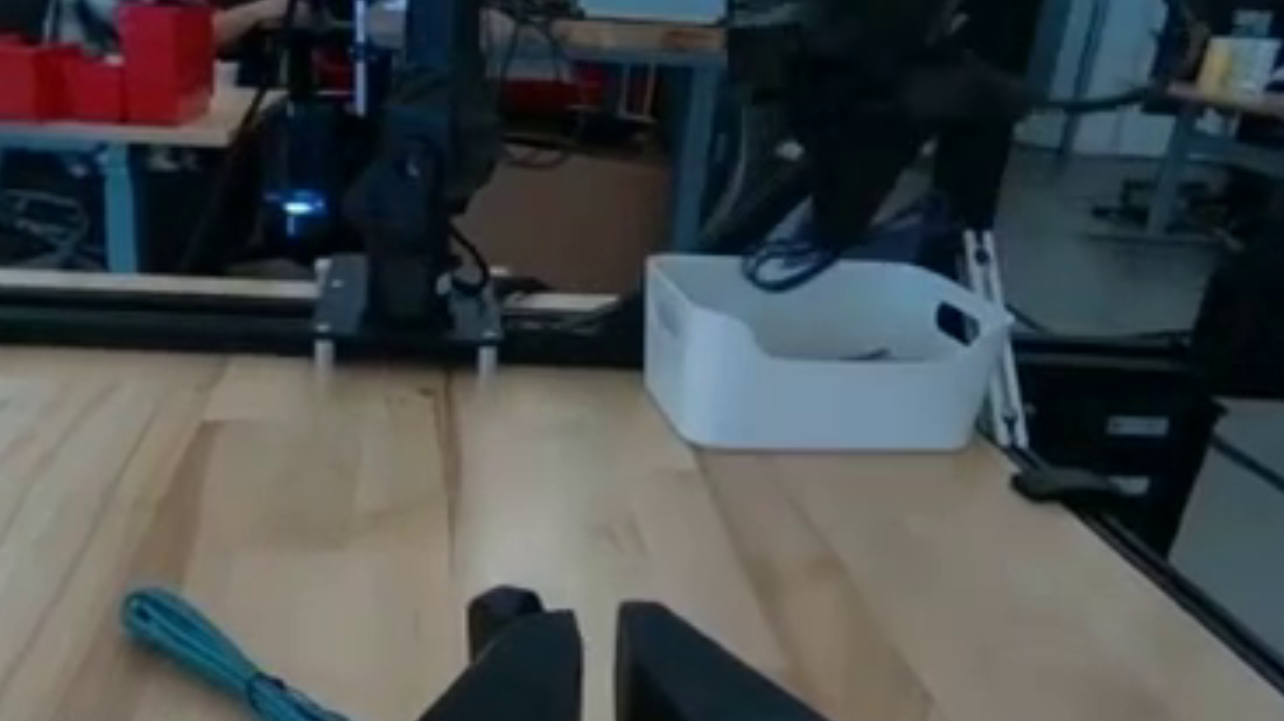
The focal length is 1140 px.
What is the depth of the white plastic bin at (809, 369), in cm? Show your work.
Actual size ≈ 20.4 cm
Edges: (645, 349), (995, 364)
Size in the image = √((995 - 645)² + (364 - 349)²) = 350 px
Depth = focal length · actual size / size in the image = 1140 · 20.4 / 350 = 66.4 cm
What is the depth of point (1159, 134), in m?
5.192
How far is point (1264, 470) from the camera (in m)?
2.887
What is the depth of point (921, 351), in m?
0.737
